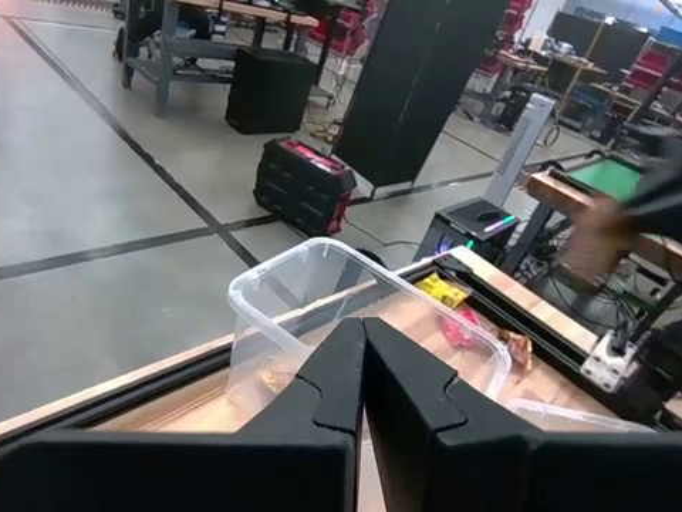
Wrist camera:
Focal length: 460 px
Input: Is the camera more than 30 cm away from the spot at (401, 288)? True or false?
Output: true
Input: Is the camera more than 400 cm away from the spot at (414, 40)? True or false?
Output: false
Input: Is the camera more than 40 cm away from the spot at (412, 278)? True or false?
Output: true
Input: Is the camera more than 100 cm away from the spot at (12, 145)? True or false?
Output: true
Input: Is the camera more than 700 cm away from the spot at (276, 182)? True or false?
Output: false
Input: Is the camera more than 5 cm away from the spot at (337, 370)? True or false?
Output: true
